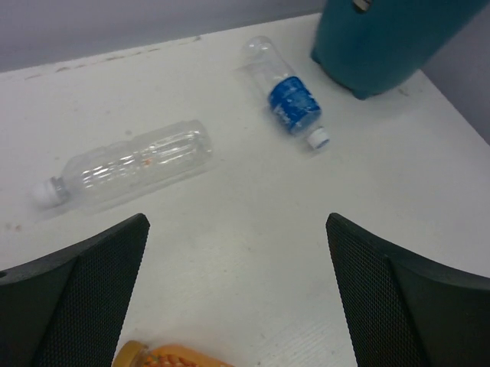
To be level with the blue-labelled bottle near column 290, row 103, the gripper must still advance 32 centimetres.
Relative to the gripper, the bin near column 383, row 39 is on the right.
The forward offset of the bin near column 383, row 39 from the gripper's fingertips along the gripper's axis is 38 centimetres.
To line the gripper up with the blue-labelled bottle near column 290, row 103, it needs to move 7 centimetres right.
